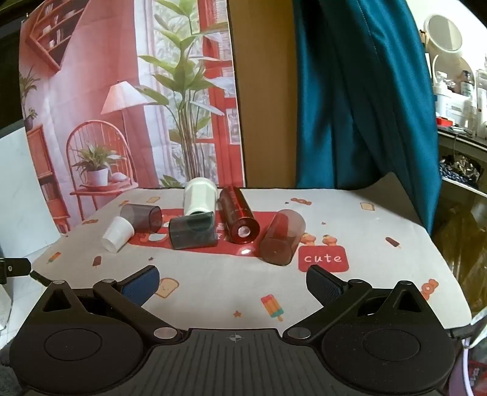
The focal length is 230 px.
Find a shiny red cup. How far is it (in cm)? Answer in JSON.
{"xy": [239, 214], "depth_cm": 46.0}
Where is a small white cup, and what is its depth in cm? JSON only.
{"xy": [118, 234], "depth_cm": 45.9}
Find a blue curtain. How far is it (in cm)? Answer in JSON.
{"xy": [359, 100], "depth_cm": 44.0}
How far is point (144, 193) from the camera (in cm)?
77.5
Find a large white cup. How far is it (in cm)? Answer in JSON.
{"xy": [199, 198], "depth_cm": 51.0}
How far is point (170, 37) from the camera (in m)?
0.671
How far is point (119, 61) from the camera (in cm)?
71.0
